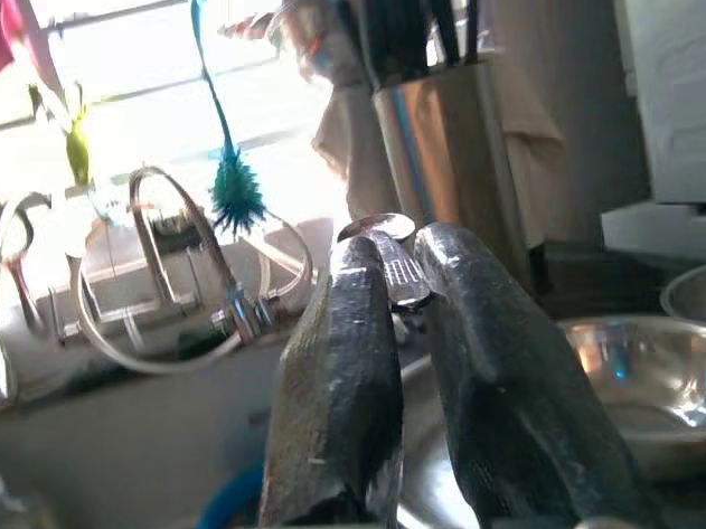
Point to the teal brush. Write 'can't see it' for anything that's not in the picture. 233,190
Do you see a utensil holder anywhere? Write 1 for yes and 0 for no. 1
